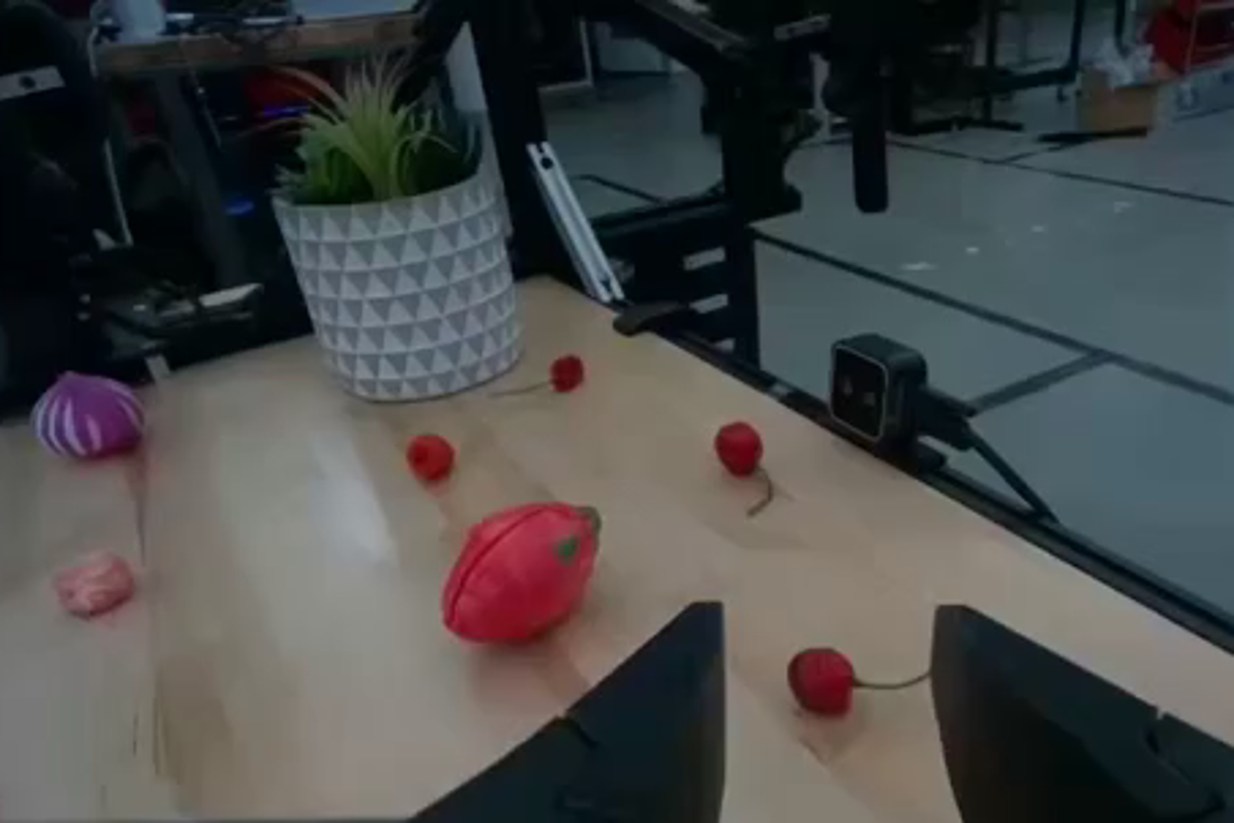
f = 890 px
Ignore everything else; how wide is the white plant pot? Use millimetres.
125 mm
